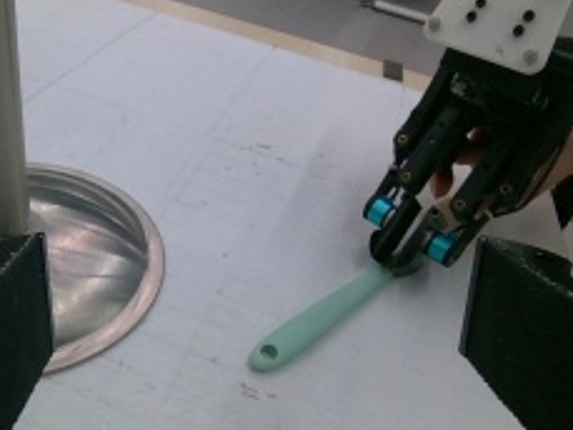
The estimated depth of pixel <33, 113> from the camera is 35 cm.
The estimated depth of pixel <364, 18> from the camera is 280 cm.
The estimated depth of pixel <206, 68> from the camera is 47 cm.
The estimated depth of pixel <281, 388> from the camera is 24 cm.
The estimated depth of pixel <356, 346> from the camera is 27 cm.
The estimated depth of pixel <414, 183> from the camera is 31 cm.
